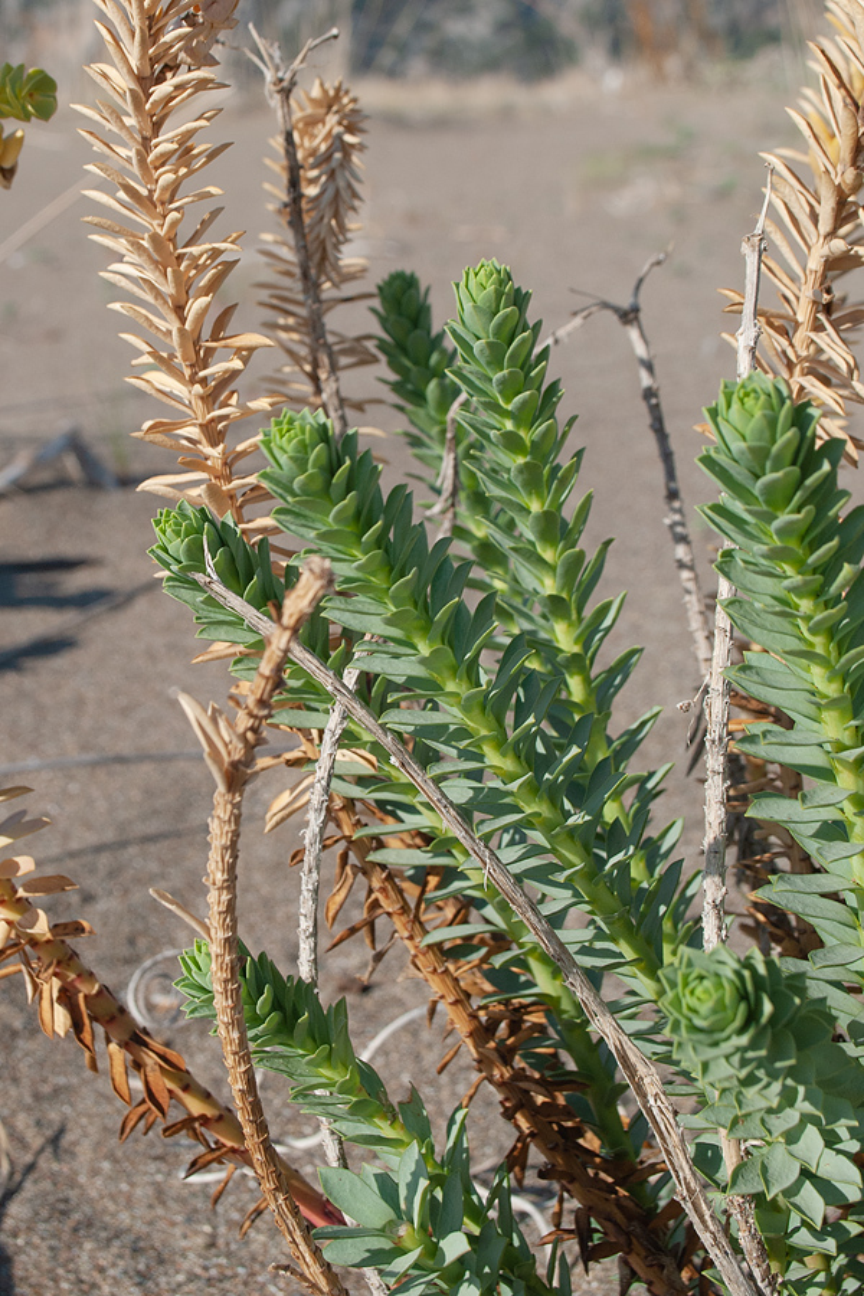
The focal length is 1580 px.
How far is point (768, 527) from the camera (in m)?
0.236
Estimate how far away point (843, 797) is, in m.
0.254
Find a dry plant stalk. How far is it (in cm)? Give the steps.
Location: (664, 454)
Edges: (641, 270), (704, 678)
Span in the image = sqrt((704 - 641)**2 + (678 - 270)**2) = 413 px
Real span ~ 9.6 cm
Distance from the camera = focal length * real span / span in the image = 1580 * 9.6 / 413 = 36.7 cm
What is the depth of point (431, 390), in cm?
35.0
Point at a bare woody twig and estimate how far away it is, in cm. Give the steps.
Location: (726, 642)
Edges: (709, 948), (766, 187)
Span in the image = sqrt((766 - 709)**2 + (948 - 187)**2) = 763 px
Real span ~ 13.0 cm
Distance from the camera = focal length * real span / span in the image = 1580 * 13.0 / 763 = 26.9 cm
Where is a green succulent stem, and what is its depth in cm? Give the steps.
Location: (422, 634)
Edges: (280, 422), (655, 992)
Span in the image = sqrt((655 - 280)**2 + (992 - 422)**2) = 682 px
Real span ~ 11.1 cm
Distance from the camera = focal length * real span / span in the image = 1580 * 11.1 / 682 = 25.7 cm
